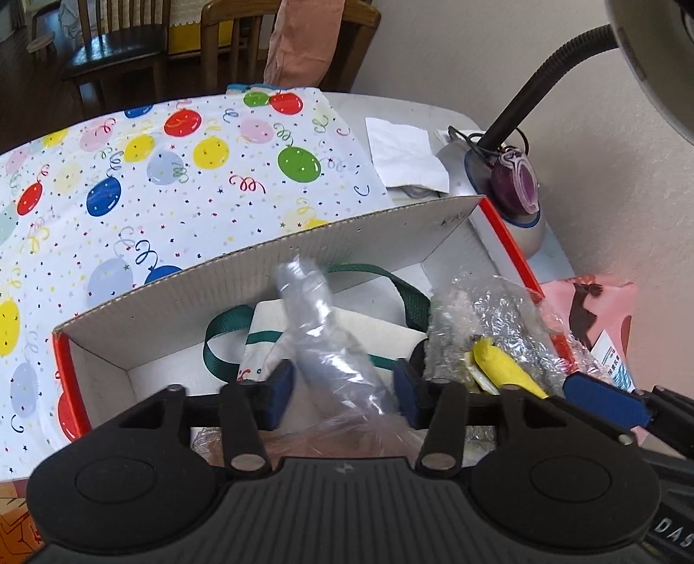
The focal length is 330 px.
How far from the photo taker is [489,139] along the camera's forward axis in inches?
13.12

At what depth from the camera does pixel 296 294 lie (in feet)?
0.463

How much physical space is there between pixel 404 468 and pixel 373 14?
34.91 inches

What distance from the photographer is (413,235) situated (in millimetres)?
225

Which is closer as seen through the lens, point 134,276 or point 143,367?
point 143,367

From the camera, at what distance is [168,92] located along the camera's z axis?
3.885 ft

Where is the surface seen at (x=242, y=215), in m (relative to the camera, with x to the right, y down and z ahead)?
(-0.087, -0.063, 0.269)

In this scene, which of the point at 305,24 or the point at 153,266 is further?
the point at 305,24

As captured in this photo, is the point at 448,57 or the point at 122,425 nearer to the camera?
the point at 122,425

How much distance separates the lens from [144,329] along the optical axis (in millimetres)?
152

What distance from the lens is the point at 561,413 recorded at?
0.065 metres

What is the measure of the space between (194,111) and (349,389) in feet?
1.122

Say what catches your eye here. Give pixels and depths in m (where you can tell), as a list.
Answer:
- balloon-print cloth (152,173): 0.258 m
- cardboard box (243,277): 0.163 m
- crumpled clear plastic bag (321,321)
- yellow cloth (503,364): 0.151 m

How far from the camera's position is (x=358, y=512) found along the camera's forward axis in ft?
0.150

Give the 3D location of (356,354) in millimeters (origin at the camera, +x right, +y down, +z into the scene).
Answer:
(5, 27, 130)

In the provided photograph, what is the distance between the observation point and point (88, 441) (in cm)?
5.1

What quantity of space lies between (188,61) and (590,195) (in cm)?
184.7

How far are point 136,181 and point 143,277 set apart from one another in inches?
4.10
